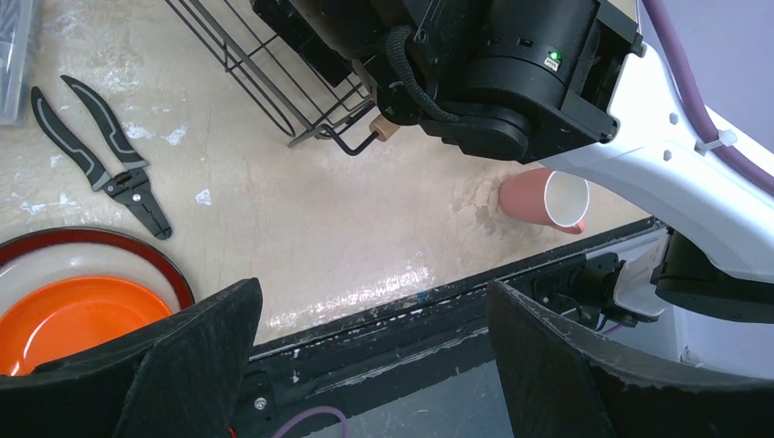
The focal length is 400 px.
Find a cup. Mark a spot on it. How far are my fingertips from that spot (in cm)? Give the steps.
Where the fingertips would meet: at (372, 286), depth ≈ 14.8 cm
Cup: at (549, 209), depth ≈ 55.3 cm
Forward = object depth − fingertip depth = 55.3 − 14.8 = 40.5 cm
Right of the fingertips ≈ 22.9 cm
Down from the fingertips ≈ -4.0 cm
Straight-line distance = √(forward² + right² + down²) = √(40.5² + 22.9² + (-4.0)²) = 46.7 cm
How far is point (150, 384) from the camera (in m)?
0.08
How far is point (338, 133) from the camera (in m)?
0.48
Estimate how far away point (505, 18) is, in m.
0.18
